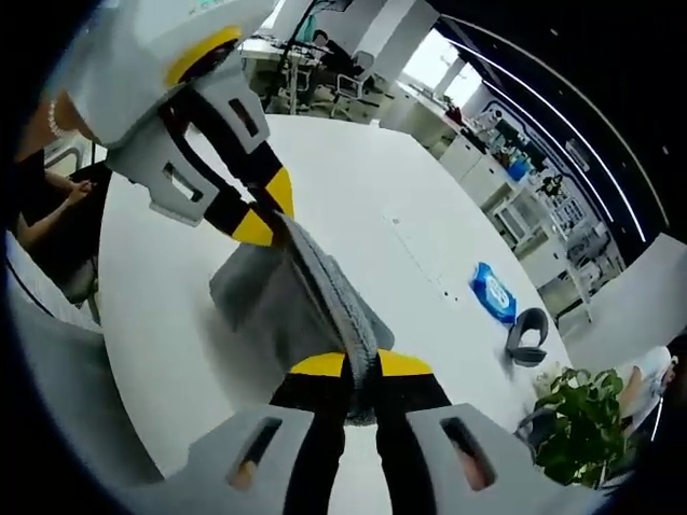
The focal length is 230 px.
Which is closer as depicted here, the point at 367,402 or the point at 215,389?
the point at 367,402

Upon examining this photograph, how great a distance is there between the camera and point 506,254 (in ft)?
2.386

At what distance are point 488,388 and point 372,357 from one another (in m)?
0.439

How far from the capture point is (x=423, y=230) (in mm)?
545

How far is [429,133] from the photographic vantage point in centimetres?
316.5

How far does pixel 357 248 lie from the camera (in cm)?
41.6

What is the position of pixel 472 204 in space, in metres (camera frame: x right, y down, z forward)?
(0.546, -0.225, 0.837)

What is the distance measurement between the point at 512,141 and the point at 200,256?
6.310 meters

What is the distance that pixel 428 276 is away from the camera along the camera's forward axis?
1.493ft

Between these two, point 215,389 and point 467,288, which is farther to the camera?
point 467,288

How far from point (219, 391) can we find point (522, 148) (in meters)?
6.433

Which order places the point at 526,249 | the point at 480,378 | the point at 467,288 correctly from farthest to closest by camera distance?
the point at 526,249, the point at 467,288, the point at 480,378

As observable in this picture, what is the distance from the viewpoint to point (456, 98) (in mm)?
4665

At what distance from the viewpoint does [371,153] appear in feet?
2.224

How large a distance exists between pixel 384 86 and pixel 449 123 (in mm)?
1453

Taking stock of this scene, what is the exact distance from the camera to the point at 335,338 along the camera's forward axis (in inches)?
4.62

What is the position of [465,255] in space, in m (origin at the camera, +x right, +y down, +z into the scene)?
(0.337, -0.003, 0.571)
